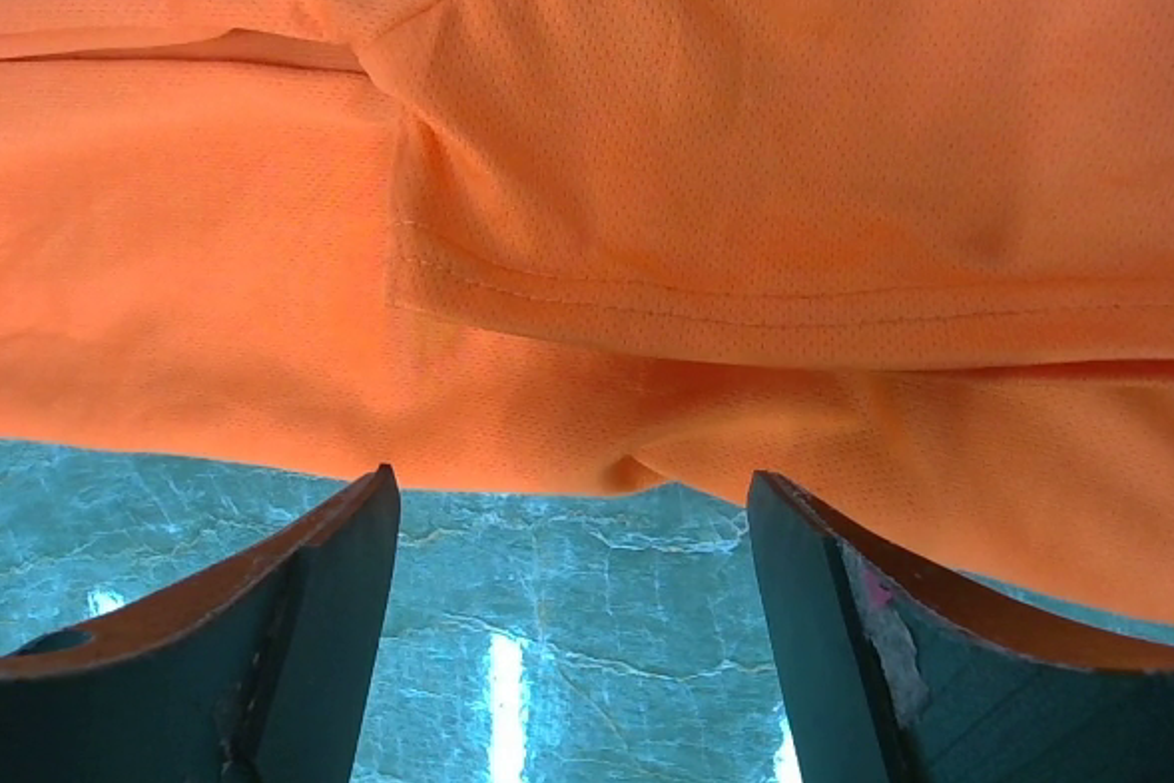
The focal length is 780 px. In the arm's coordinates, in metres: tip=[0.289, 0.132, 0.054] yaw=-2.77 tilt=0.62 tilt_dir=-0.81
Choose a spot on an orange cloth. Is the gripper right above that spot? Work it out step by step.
Orange cloth: at (481, 196)
Going straight down, the gripper lands at: (602, 445)
Error right in the image ~ -0.018 m
Error up in the image ~ 0.054 m
Image right, in the arm's axes = (cos(yaw), sin(yaw)) = (cos(-2.77), sin(-2.77)) = (-0.932, -0.363)
Image up, in the arm's axes = (-sin(yaw), cos(yaw)) = (0.363, -0.932)
Move = error right * image right + error up * image up = -0.018 * (-0.932, -0.363) + 0.054 * (0.363, -0.932) = (0.036, -0.044) m
Goal = tip + move = (0.289, 0.132) + (0.036, -0.044) = (0.325, 0.088) m
Length of the move = sqrt(0.036**2 + (-0.044)**2) = 0.057 m
Lined up (within 0.02 m)? 0.057 >= 0.02, so no
